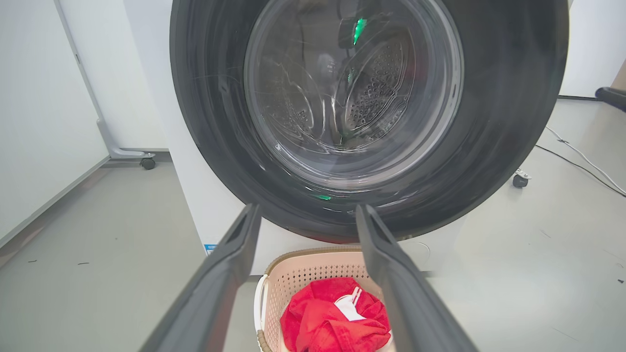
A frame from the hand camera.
> Compute the depth of the point at (239, 68) in camera coordinates. Use centimeters. Roughly is fine. Answer in a sentence.
In camera coordinates, the point at (239, 68) has a depth of 35cm.
> Compute the depth of the point at (255, 110) in camera coordinates. Use centimeters. Roughly is fine. Answer in a sentence.
In camera coordinates, the point at (255, 110) has a depth of 40cm.
> Compute the depth of the point at (332, 300) in camera coordinates. Use centimeters. Roughly is fine. Answer in a sentence.
In camera coordinates, the point at (332, 300) has a depth of 47cm.
> Compute the depth of the point at (400, 51) in camera coordinates. Use centimeters. Roughly is fine. Answer in a sentence.
In camera coordinates, the point at (400, 51) has a depth of 36cm.
> Compute the depth of the point at (290, 188) in camera coordinates. Use centimeters. Roughly is fine. Answer in a sentence.
In camera coordinates, the point at (290, 188) has a depth of 42cm.
> Compute the depth of the point at (96, 201) in camera coordinates. Use centimeters. Roughly is fine. Answer in a sentence.
In camera coordinates, the point at (96, 201) has a depth of 84cm.
> Where along the depth axis is the point at (388, 102), counting from the camera? Use centimeters. Roughly is fine. Answer in a sentence.
From the viewpoint of this photo, the point at (388, 102) is 40cm away.
